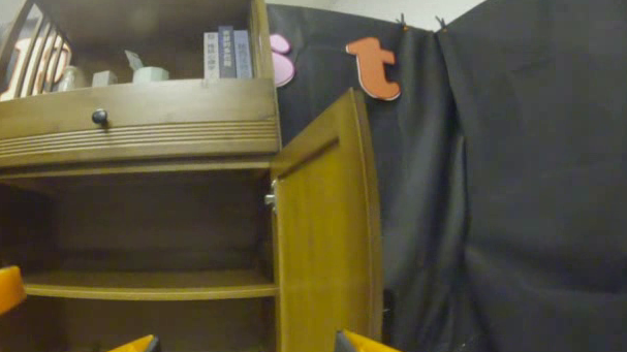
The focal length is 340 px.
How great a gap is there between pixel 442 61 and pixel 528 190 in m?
0.678

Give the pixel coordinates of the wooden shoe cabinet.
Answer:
[122,127]

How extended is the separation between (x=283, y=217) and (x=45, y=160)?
38.4 centimetres

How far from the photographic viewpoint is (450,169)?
108.6 cm

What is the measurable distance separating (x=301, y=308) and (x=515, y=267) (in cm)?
81.3

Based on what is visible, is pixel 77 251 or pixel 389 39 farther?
pixel 389 39

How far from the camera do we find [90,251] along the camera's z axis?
64.4cm

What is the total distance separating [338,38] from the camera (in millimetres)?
1106

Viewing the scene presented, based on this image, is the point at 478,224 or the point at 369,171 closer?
the point at 369,171

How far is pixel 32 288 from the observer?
34.8 centimetres

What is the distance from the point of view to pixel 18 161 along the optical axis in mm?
369

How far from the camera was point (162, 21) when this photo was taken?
0.784 metres

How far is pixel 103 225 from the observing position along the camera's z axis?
0.668 metres

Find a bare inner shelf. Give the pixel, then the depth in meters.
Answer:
(149, 287), 0.457 meters

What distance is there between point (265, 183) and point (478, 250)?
31.46 inches

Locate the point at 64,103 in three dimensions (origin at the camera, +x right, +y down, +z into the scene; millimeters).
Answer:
(-394, -147, 417)

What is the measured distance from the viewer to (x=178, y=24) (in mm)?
812

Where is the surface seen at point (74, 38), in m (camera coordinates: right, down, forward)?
(-0.684, -0.503, 0.732)

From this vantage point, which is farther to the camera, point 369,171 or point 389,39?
point 389,39
